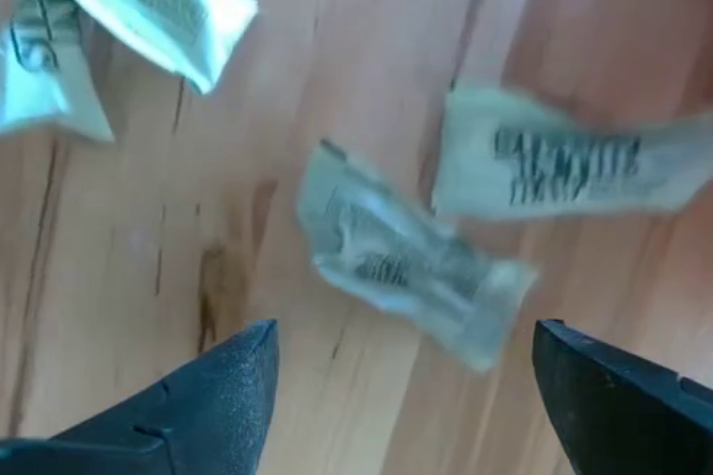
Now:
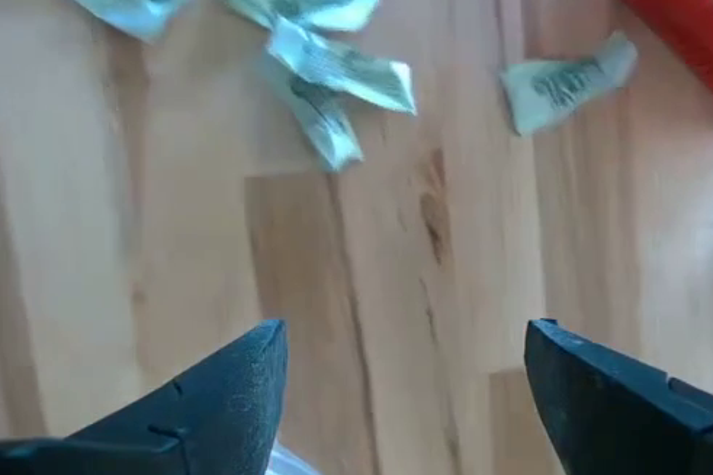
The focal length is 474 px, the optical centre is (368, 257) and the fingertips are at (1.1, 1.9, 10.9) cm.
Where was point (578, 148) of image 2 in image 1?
[549, 268]
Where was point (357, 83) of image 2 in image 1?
out of view
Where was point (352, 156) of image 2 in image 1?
[57, 117]
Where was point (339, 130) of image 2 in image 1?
[35, 61]
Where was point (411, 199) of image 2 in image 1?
[189, 240]
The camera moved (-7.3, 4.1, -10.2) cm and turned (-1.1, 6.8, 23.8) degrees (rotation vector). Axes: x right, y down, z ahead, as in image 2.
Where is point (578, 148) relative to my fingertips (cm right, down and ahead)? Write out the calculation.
Same point in image 1: (549, 268)
Lens distortion: small
Corrected for the turn = (549, 268) rotated by (1.1, -6.8, -23.8) degrees = (476, 199)
Shift in x = 476 − 578 = -102 px
Pixels from centre = 476 − 368 = 108 px
Depth = (focal length × move right − pixels from centre × move ahead) ÷ shift = (474 × (-7.3) − 108 × (-10.2)) ÷ (-102) = (-3460.2 − (-1101.6)) ÷ (-102) = -2358.6 ÷ (-102) = 23.1 cm
Right of the camera = (x − centre x) × depth ÷ focal length = (578 − 368) × 23.1 ÷ 474 = 10.2 cm
Down from the camera = (y − centre y) × depth ÷ focal length = (148 − 257) × 23.1 ÷ 474 = -5.3 cm
From the fingertips = (right, down, depth) − fingertips = (10.2, -5.3, 23.1) − (1.1, 1.9, 10.9) = (9.1, -7.2, 12.2) cm
Between the fingers? no
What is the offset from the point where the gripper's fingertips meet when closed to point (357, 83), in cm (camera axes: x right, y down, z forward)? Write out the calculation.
Same point in image 1: out of view, so can't triangulate
Depth by eye ≈ 18.6 cm
Right of the camera = (x − centre x) × depth ÷ focal length = (357 − 368) × 18.6 ÷ 474 = -0.4 cm
Down from the camera = (y − centre y) × depth ÷ focal length = (83 − 257) × 18.6 ÷ 474 = -6.8 cm
From the fingertips = (right, down, depth) − fingertips = (-0.4, -6.8, 18.6) − (1.1, 1.9, 10.9) = (-1.5, -8.7, 7.7) cm
Between the fingers? no
